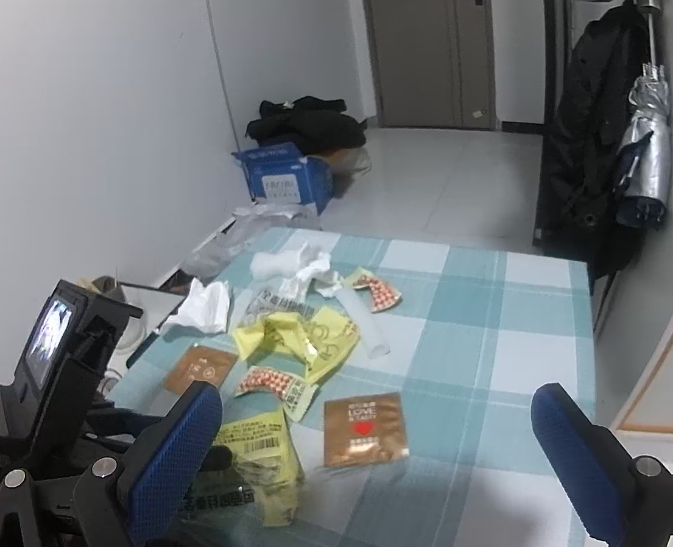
Estimate the depth separation of point (245, 106) relative to point (465, 465).
a: 1.19 m
b: 0.60 m
c: 0.30 m
d: 2.39 m
a
Estimate the depth separation of point (316, 226) relative to point (499, 464).
a: 1.94 m
b: 1.10 m
c: 3.42 m
b
Estimate the depth separation of point (398, 86) relative to point (246, 534).
a: 9.87 m
b: 2.14 m
c: 1.00 m
d: 4.59 m
b
